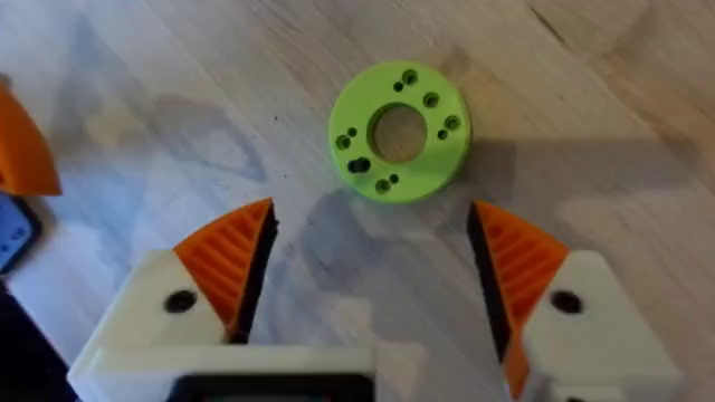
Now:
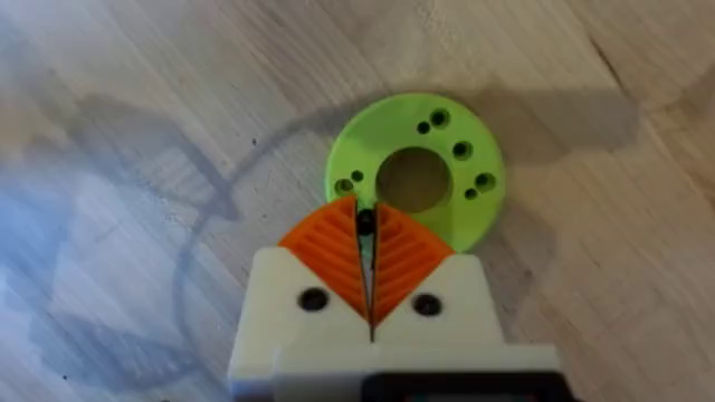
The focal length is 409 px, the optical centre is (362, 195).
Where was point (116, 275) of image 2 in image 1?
[178, 231]
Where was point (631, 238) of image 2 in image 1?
[591, 171]
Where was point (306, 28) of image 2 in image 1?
[310, 28]
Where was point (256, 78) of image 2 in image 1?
[275, 70]
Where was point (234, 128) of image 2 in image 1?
[261, 109]
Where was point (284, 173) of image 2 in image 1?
[299, 140]
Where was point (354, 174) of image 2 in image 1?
[350, 131]
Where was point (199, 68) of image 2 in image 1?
[235, 67]
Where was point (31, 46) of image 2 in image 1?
[124, 65]
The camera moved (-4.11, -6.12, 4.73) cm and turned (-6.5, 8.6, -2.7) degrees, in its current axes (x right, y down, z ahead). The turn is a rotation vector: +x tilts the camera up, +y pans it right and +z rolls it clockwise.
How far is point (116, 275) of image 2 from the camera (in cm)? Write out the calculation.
Same point in image 1: (178, 231)
Lens distortion: small
Without the rotation = (178, 231) rotated by (6.5, -8.6, 2.7) degrees = (98, 175)
Disparity in y = 175 − 275 = -100 px
Pixels from centre = 175 − 195 = -20 px
Depth = (focal length × move down − pixels from centre × move ahead) / disparity = (409 × (-6.12) − (-20) × 4.73) / (-100) = (-2503.08 − (-94.6)) / (-100) = -2408.48 / (-100) = 24.1 cm
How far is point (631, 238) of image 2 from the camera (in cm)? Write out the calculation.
Same point in image 1: (591, 171)
Lens distortion: small
Without the rotation = (591, 171) rotated by (6.5, -8.6, 2.7) degrees = (520, 136)
Disparity in x = 520 − 631 = -111 px
Pixels from centre = 520 − 362 = 158 px
Depth = (focal length × move right − pixels from centre × move ahead) / disparity = (409 × (-4.11) − 158 × 4.73) / (-111) = (-1680.99 − 747.34) / (-111) = -2428.33 / (-111) = 21.9 cm
